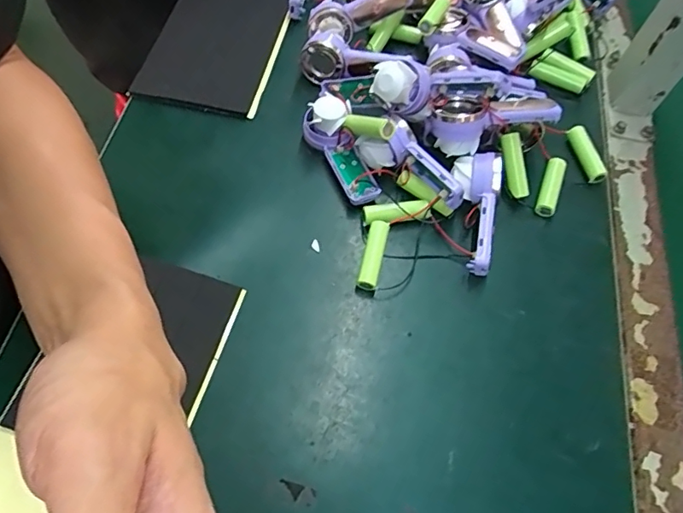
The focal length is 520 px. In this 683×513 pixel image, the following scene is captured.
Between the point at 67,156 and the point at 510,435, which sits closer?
the point at 67,156

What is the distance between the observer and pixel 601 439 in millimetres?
328

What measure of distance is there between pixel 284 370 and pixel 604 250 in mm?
256

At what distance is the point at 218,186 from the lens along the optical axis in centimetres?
40.6

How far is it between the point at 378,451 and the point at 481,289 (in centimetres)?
13.8

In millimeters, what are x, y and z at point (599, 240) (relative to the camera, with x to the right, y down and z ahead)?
(198, -12, 399)

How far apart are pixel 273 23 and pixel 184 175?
26.9 cm

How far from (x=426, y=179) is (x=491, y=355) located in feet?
0.459

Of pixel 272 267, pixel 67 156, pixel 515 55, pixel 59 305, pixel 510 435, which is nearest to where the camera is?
pixel 59 305

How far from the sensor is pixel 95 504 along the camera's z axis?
145 millimetres

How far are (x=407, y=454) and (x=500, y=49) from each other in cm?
34.1

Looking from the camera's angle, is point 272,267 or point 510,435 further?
point 272,267

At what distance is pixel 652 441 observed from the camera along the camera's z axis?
32.8cm

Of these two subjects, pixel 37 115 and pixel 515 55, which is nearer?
pixel 37 115

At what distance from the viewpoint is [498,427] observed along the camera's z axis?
0.330 meters

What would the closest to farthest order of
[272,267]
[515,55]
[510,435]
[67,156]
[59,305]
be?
[59,305] → [67,156] → [510,435] → [272,267] → [515,55]

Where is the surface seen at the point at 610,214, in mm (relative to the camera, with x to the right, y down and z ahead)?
(213, -34, 413)

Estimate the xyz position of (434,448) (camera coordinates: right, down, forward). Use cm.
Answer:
(5.7, 11.8, 31.9)

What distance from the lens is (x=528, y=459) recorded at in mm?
320

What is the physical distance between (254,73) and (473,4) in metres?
0.260

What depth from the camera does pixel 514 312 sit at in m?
0.370

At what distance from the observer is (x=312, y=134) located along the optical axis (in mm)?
416

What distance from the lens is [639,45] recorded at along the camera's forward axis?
1.432 feet
